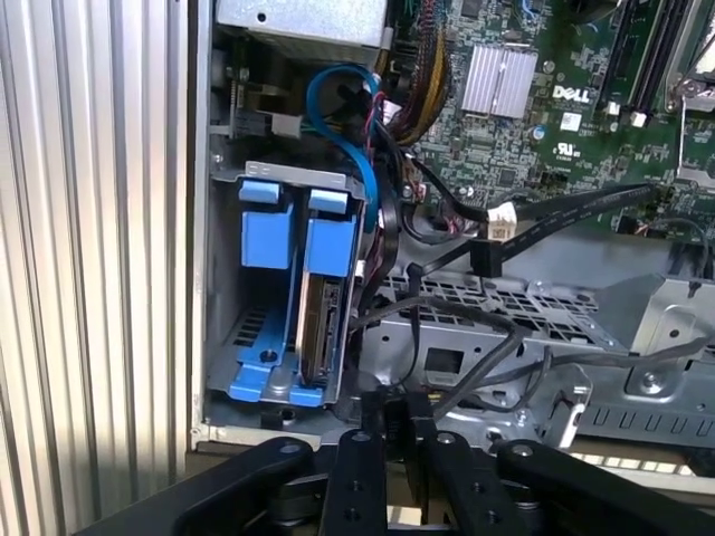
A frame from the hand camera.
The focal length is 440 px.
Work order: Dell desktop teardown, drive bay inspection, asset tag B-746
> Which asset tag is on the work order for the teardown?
The asset tag is B-746.
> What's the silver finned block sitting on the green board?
a heatsink
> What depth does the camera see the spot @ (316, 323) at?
22.2 cm
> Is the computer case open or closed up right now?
The case is open, with its insides exposed.
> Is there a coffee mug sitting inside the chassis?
No, no mug there.
